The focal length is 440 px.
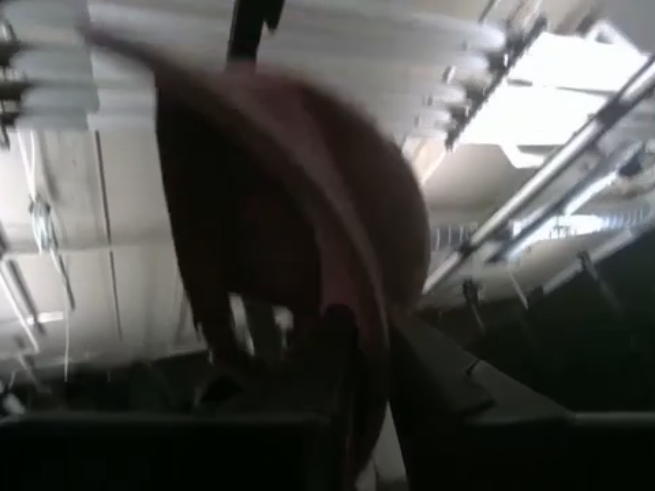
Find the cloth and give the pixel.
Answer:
(296, 217)

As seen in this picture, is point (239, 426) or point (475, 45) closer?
point (239, 426)

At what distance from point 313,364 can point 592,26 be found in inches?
113.98

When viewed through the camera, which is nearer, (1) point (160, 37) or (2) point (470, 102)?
(1) point (160, 37)

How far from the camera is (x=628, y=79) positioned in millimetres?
2460

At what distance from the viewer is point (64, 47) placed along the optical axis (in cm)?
153.3

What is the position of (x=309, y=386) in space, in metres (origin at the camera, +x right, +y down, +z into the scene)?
(-0.003, 0.021, 0.065)

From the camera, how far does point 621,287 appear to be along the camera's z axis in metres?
1.798

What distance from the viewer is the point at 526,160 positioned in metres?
2.987

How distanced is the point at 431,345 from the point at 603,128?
3.138 m

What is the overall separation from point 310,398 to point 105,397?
514.0 cm

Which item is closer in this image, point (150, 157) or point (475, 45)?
point (475, 45)

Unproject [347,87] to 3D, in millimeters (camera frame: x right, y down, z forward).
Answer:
(91, -733, 2062)

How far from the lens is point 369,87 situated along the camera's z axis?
82.59 inches

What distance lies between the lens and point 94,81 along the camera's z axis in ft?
5.448

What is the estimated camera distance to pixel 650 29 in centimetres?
222.0

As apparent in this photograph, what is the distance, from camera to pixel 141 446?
36 millimetres

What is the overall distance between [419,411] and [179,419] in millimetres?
51
